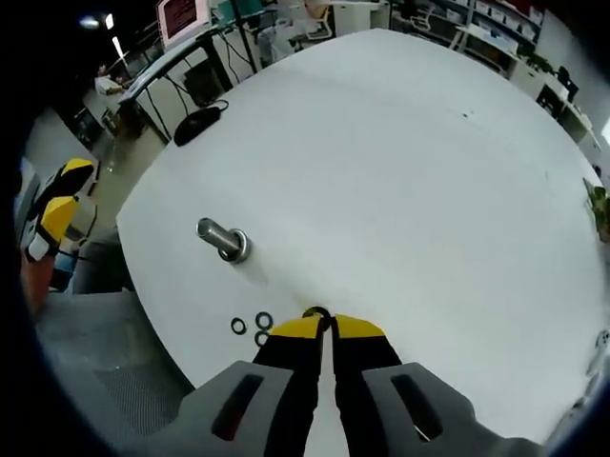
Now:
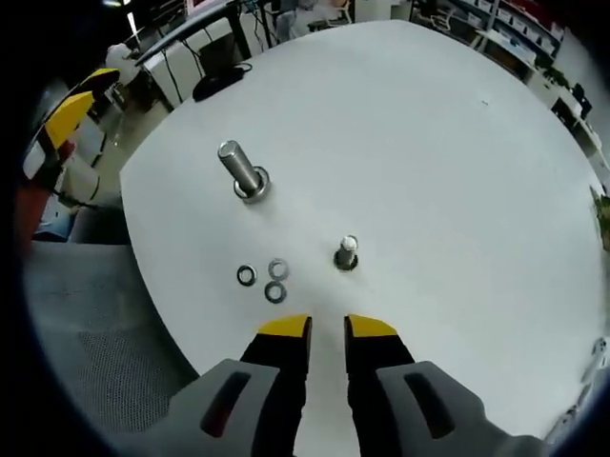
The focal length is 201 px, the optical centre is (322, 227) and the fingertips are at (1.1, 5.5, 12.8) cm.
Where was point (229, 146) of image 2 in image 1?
[205, 224]
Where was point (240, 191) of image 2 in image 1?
[224, 254]
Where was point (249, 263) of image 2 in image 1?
[239, 317]
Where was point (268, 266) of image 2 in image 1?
[255, 318]
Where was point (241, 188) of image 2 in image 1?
[224, 251]
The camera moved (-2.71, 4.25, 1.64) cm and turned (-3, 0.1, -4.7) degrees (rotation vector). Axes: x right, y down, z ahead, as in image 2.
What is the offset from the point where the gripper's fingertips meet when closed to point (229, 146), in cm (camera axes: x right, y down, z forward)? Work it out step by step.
In image 1: (205, 224)
Lens distortion: too large to triangulate
Estimated depth: about 13.3 cm
Right of the camera: about -7.1 cm
Down from the camera: about -6.2 cm
Offset = (right, down, depth) - fingertips = (-7.1, -6.2, 13.3) - (1.1, 5.5, 12.8) = (-8.2, -11.7, 0.5) cm
Between the fingers? no
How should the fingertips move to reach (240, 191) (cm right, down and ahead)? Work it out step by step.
In image 1: (224, 254)
Lens distortion: too large to triangulate
Estimated depth: about 17.9 cm
Right of the camera: about -7.8 cm
Down from the camera: about -3.4 cm
Offset = (right, down, depth) - fingertips = (-7.8, -3.4, 17.9) - (1.1, 5.5, 12.8) = (-8.9, -8.9, 5.1) cm
Between the fingers? no
